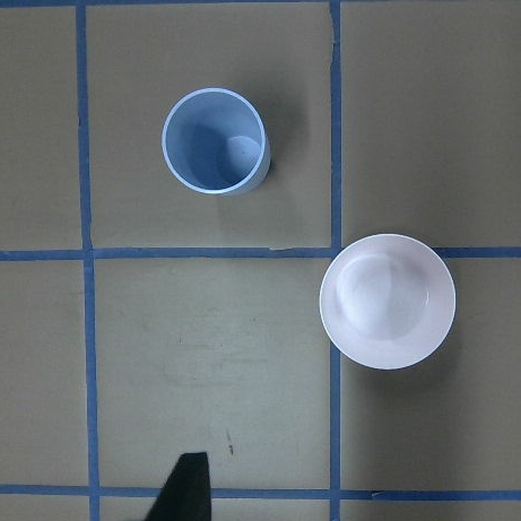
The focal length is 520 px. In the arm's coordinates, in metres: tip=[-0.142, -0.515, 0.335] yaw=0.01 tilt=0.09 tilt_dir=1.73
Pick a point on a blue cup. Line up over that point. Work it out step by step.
Blue cup: pixel (215, 144)
Going straight down, the gripper lands at: (346, 324)
Error right in the picture ~ -0.118 m
Error up in the picture ~ 0.171 m
Picture right, in the arm's axes = (cos(yaw), sin(yaw)) = (cos(0.01), sin(0.01)) = (1.000, 0.010)
Picture up, in the arm's axes = (-sin(yaw), cos(yaw)) = (-0.010, 1.000)
Move = error right * picture right + error up * picture up = -0.118 * (1.000, 0.010) + 0.171 * (-0.010, 1.000) = (-0.120, 0.170) m
Goal = tip + move = (-0.142, -0.515) + (-0.120, 0.170) = (-0.262, -0.345) m
Length of the move = sqrt((-0.120)**2 + 0.170**2) = 0.208 m
Lined up already (within 0.02 m)? 0.208 >= 0.02, so no
